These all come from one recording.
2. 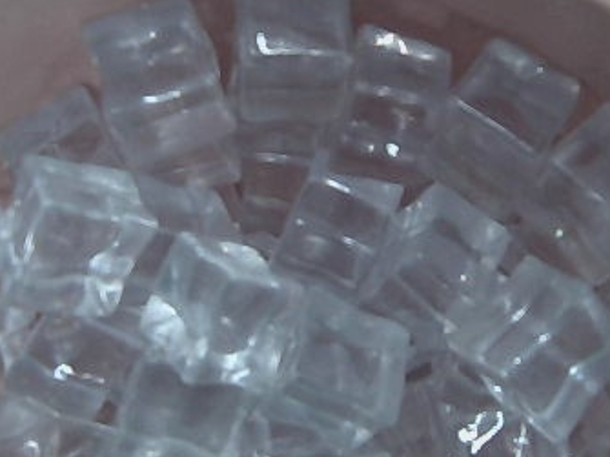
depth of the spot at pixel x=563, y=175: 152 millimeters
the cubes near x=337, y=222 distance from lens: 174 millimeters
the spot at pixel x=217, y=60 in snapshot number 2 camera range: 161 millimeters
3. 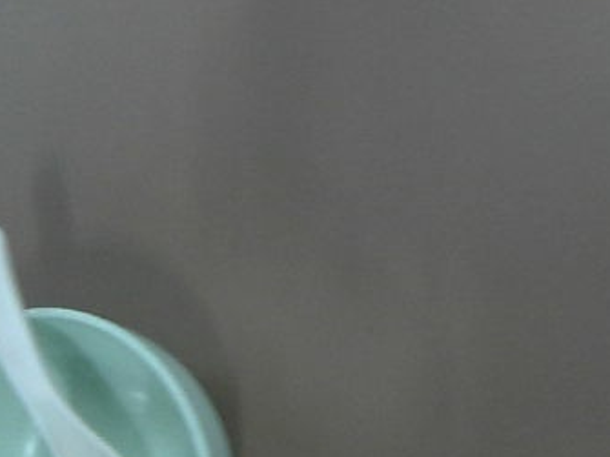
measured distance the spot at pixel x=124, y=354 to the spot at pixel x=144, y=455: 54 millimeters
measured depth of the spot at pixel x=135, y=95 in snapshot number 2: 162 millimeters
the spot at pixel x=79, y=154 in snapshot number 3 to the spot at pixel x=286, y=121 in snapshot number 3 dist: 97 millimeters
